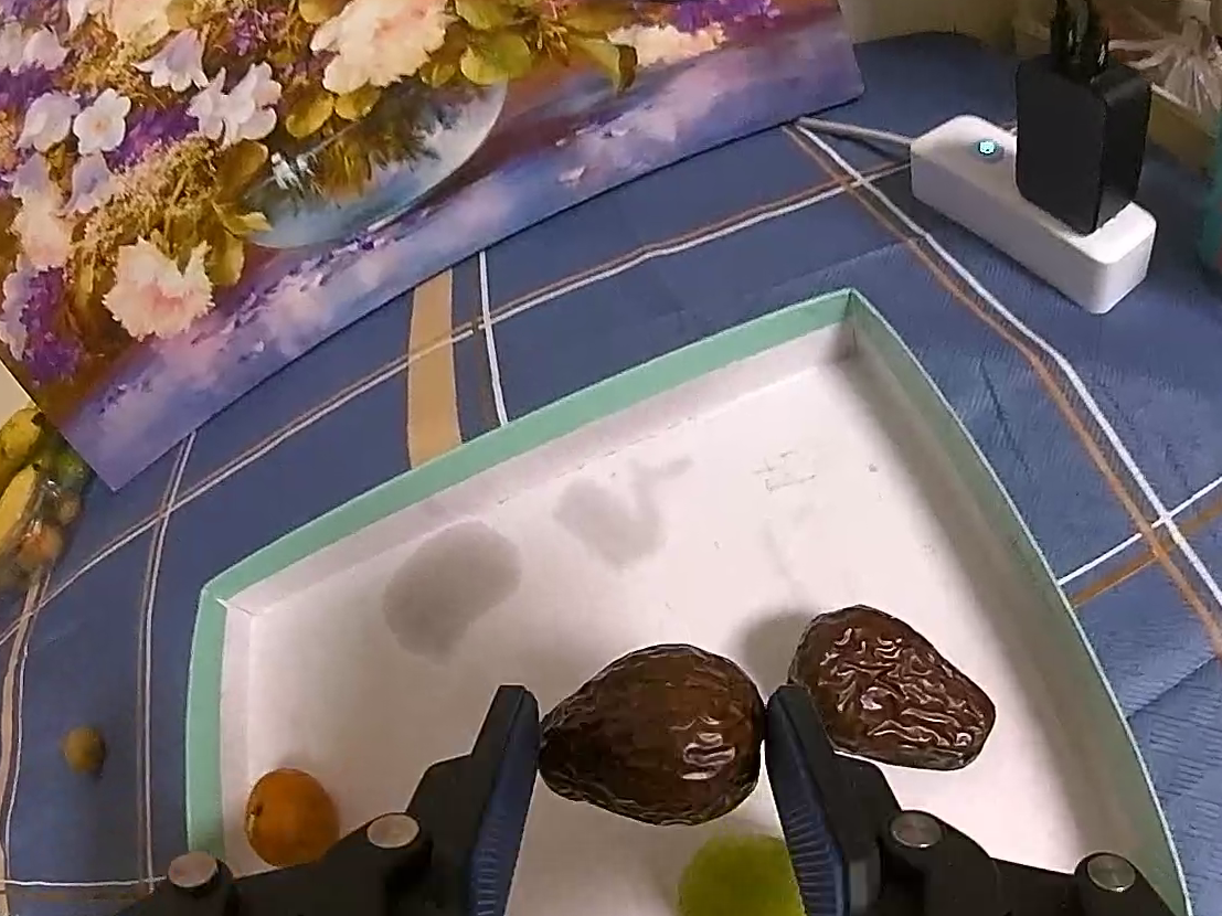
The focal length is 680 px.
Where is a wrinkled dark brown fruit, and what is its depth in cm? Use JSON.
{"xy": [657, 739], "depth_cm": 11.1}
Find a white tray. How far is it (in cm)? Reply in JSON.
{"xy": [779, 471], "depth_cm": 22.2}
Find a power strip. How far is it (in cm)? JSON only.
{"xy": [964, 162], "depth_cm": 24.2}
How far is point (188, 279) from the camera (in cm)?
32.0
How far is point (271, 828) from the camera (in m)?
0.185
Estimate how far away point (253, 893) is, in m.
0.067
